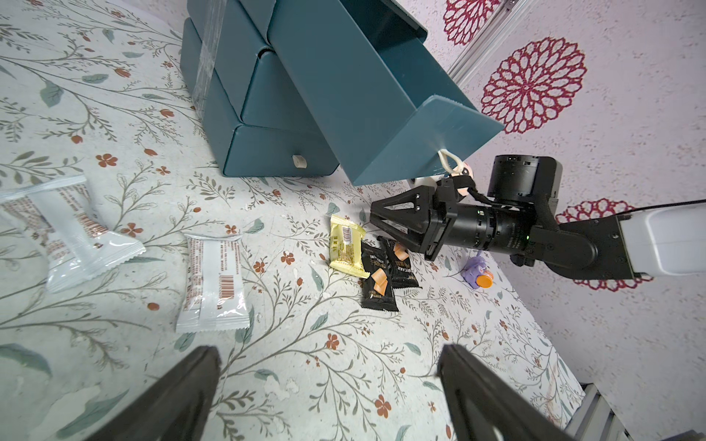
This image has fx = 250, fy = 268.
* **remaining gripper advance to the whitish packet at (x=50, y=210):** 96mm
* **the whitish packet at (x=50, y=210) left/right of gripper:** left
